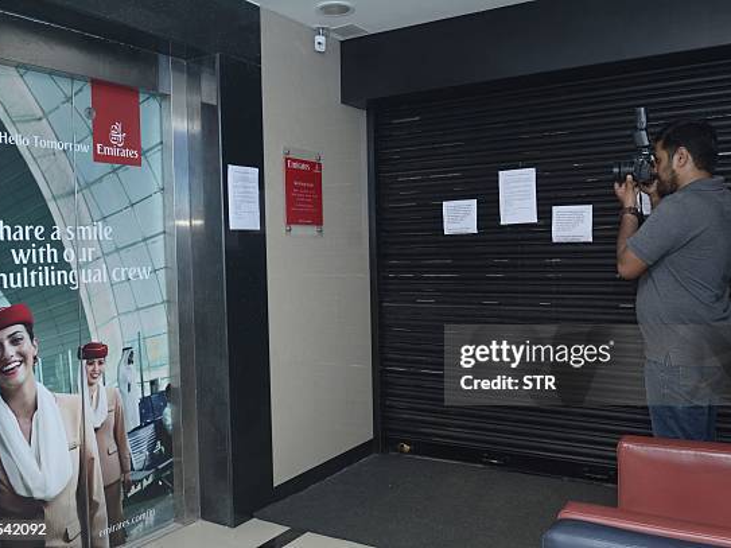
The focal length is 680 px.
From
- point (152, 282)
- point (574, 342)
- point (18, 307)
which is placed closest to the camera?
point (18, 307)

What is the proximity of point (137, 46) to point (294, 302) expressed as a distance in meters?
1.44

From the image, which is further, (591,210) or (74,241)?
(591,210)

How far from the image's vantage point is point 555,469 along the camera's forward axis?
3.77 metres

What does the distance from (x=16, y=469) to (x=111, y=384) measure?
0.49m

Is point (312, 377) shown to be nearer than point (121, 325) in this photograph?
No

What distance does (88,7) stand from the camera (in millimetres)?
2521

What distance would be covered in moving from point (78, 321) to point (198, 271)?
24.1 inches

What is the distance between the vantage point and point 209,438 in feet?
10.5

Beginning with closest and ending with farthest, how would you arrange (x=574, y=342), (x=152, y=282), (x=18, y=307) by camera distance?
1. (x=18, y=307)
2. (x=152, y=282)
3. (x=574, y=342)

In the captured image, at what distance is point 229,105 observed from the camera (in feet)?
10.3

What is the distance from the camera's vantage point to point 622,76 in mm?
3499

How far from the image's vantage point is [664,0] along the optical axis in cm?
302

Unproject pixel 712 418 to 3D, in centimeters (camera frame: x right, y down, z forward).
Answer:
(139, 58, 270)

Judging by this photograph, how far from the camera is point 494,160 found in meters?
3.87

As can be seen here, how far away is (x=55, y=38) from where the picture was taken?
2637 millimetres

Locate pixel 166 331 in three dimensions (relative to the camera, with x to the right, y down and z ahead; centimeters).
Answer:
(-93, 27, 316)

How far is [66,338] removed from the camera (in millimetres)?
2717

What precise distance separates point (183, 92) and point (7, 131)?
897 mm

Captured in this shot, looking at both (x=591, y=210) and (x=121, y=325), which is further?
(x=591, y=210)

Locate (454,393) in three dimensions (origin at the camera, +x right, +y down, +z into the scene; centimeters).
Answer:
(53, 71, 404)

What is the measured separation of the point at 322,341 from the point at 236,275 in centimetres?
82

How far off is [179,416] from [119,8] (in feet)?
5.91
